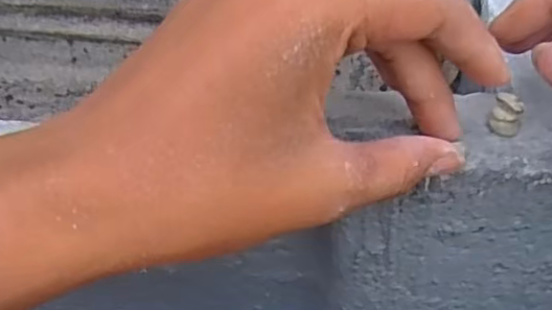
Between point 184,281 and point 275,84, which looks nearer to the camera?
point 275,84

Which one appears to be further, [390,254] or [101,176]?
[390,254]

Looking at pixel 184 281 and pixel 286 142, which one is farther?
pixel 184 281

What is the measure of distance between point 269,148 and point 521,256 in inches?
5.10

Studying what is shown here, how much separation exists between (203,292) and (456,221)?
4.85 inches

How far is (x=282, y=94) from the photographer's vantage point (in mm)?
153

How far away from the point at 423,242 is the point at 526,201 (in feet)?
0.131

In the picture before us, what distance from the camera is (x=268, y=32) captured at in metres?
0.148

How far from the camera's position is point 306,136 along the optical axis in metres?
0.166

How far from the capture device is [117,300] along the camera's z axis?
11.78 inches

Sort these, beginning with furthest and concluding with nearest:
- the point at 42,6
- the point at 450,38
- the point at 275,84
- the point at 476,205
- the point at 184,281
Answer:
the point at 42,6 → the point at 184,281 → the point at 476,205 → the point at 450,38 → the point at 275,84

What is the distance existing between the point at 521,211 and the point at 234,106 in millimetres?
126

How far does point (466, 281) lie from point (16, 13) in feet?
1.034

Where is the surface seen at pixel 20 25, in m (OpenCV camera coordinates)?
(-0.163, -0.083, 0.401)

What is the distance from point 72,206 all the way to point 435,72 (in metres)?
0.115

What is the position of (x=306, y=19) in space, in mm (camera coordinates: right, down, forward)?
(7, -32, 147)

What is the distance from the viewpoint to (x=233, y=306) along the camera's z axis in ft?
0.960

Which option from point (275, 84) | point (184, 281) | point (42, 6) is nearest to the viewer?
point (275, 84)

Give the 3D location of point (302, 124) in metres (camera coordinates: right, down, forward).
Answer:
(0.007, -0.008, 0.164)

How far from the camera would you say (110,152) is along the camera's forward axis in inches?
6.06

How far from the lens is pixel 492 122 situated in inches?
8.73

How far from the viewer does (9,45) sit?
412mm

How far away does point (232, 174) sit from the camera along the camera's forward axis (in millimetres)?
156
